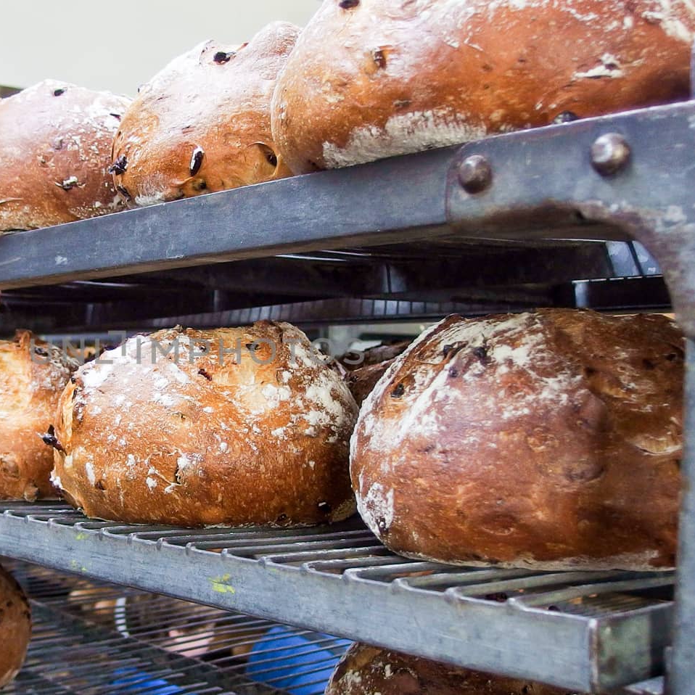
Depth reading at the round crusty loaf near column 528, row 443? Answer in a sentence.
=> The depth is 91.6cm.
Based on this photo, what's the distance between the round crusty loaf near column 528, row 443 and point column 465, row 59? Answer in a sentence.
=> I get 25.9cm.
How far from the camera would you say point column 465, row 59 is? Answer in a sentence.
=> It's roughly 89.0cm from the lens.
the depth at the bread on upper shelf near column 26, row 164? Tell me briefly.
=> Roughly 126.7cm.
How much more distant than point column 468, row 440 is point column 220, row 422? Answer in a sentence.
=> Depth difference is 17.9cm.
